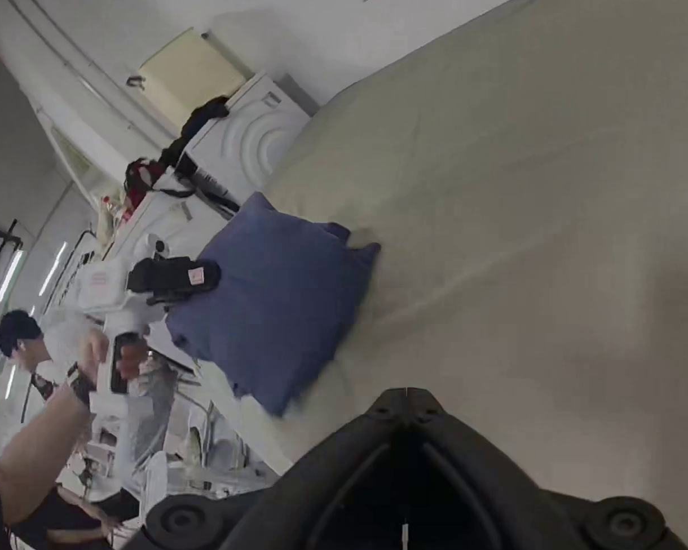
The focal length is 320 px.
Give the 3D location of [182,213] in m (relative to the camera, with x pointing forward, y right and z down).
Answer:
(1.098, -0.608, -0.214)

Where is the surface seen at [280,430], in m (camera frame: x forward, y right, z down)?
(0.301, -0.069, 0.156)

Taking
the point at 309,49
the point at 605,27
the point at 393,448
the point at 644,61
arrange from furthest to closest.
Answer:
the point at 309,49 > the point at 605,27 > the point at 644,61 > the point at 393,448

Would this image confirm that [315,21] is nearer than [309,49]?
Yes

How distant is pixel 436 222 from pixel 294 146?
1040 mm

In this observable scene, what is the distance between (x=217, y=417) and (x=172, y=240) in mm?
1105

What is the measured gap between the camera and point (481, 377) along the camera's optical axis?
175 millimetres

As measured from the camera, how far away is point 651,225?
4.96 inches

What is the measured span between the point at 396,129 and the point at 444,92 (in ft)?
0.337

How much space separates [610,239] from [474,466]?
0.555 feet

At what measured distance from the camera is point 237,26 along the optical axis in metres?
1.225

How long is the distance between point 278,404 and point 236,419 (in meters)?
0.123

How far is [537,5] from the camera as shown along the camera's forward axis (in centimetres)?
42.7

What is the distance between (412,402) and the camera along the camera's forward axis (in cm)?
9.5

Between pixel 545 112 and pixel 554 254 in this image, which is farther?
pixel 545 112

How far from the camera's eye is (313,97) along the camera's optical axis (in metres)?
1.475

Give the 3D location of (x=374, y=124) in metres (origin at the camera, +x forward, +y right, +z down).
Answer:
(0.594, 0.052, -0.302)

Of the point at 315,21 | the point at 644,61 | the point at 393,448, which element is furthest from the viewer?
the point at 315,21

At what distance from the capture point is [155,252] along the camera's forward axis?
0.388m

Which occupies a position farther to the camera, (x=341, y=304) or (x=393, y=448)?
(x=341, y=304)

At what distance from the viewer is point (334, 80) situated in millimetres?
1313

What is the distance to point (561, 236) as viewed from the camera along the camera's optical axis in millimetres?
176

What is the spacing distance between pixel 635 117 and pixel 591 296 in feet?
0.545
